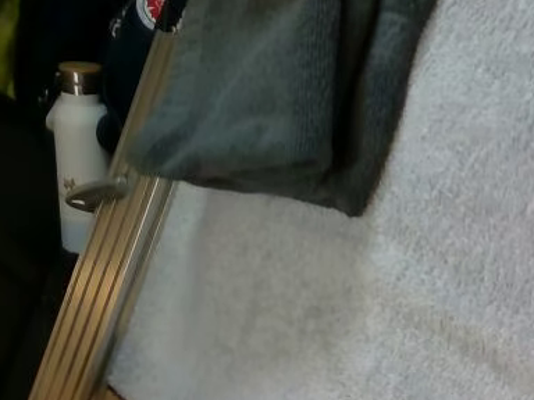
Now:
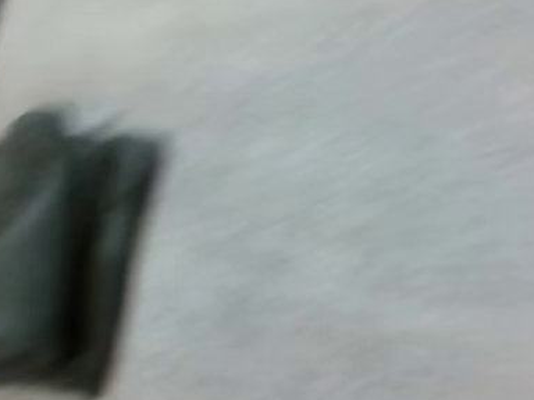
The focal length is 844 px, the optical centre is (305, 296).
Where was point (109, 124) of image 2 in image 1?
out of view
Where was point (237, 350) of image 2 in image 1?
[530, 177]
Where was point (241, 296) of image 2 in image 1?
out of view
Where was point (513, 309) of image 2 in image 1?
out of view
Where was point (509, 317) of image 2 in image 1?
out of view
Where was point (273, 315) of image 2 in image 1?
out of view
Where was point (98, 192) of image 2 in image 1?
out of view
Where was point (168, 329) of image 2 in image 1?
[447, 148]
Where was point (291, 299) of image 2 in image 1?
out of view
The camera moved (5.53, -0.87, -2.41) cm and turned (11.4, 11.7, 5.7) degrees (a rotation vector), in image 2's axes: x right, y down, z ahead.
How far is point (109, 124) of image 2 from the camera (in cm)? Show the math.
Same point in image 1: out of view, so can't triangulate
Estimated depth ≈ 54.5 cm
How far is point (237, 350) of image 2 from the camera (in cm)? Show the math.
Same point in image 1: (530, 177)
Lens distortion: small
Without the rotation = (530, 177) rotated by (-11.4, -11.7, -5.7) degrees = (347, 335)
Parallax in x = 347 - 237 = 110 px
Pixels from centre = 347 - 305 = 42 px
Depth = (focal length * move right - pixels from centre * move ahead) / parallax = (844 * 5.53 - 42 * (-2.41)) / 110 = (4667.32 - (-101.22)) / 110 = 4768.54 / 110 = 43.4 cm
